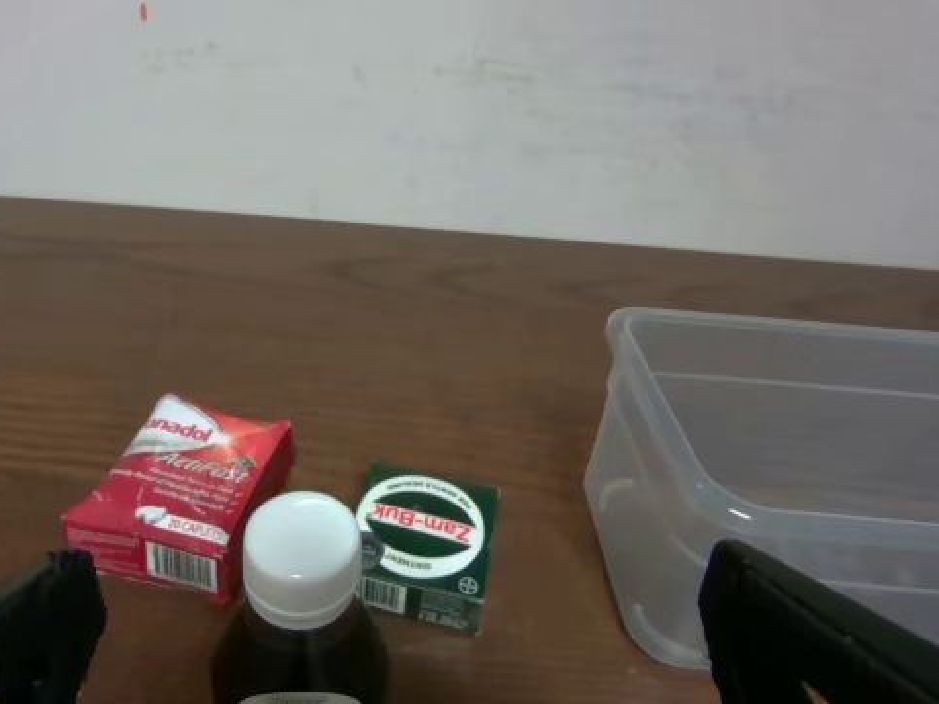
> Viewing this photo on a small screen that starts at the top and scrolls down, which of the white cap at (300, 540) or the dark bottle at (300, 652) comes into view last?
the dark bottle
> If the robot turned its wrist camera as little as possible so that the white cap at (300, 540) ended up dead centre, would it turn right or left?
left
